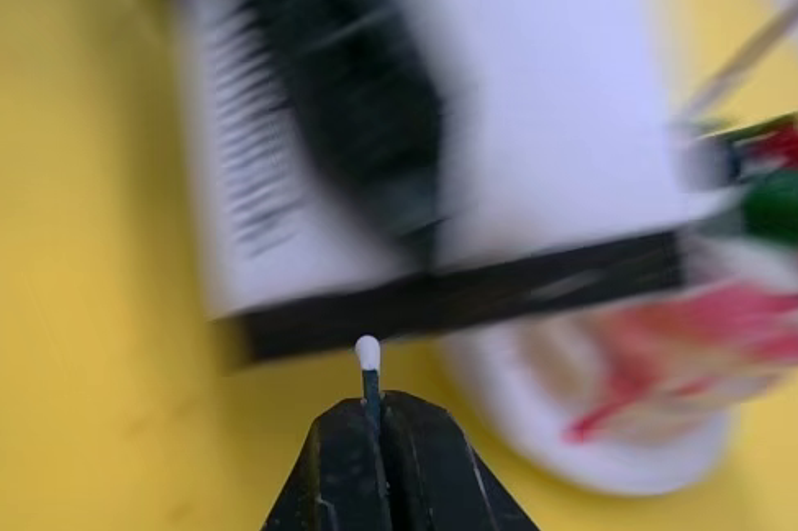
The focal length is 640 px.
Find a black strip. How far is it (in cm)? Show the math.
Position in the image: (454, 304)
Edges: (233, 339), (695, 254)
Size in the image = √((695 - 233)² + (339 - 254)²) = 470 px
Real size ≈ 8.2 cm
Depth = focal length · real size / size in the image = 640 · 8.2 / 470 = 11.2 cm
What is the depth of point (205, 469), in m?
0.17
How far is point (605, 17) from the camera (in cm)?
11.4
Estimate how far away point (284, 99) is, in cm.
11.8
